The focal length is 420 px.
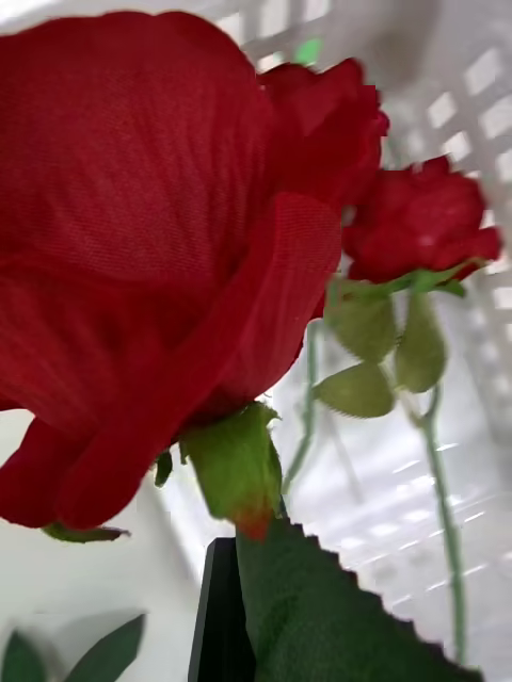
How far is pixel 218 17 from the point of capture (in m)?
0.20

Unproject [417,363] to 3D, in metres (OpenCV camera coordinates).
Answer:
(0.087, 0.011, 0.218)

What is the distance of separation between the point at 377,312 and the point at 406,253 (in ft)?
0.13

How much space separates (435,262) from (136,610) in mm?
309

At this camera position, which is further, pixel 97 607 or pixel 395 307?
pixel 97 607

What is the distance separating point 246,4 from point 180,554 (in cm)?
33.3

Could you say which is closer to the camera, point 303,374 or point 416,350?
point 416,350

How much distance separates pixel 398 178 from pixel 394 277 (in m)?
0.05

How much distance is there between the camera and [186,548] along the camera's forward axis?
10.20 inches

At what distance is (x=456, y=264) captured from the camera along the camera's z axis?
22.5cm

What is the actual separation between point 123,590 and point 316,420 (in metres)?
0.19

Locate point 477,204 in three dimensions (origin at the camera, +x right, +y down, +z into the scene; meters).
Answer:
(0.124, -0.076, 0.228)

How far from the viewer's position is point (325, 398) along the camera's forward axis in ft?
0.85

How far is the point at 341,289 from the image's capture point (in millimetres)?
267

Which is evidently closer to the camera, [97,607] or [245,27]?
[245,27]

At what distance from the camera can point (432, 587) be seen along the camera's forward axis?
0.818 feet

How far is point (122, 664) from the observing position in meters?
0.30

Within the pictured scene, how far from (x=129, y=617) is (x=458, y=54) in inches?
16.46

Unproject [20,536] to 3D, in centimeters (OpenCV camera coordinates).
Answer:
(-16.3, 13.8, 29.4)

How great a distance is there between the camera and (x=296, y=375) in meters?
0.28

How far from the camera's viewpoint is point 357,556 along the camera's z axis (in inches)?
11.37

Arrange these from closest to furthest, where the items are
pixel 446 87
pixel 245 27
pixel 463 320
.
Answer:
1. pixel 245 27
2. pixel 446 87
3. pixel 463 320

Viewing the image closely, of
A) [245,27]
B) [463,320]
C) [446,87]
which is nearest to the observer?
[245,27]
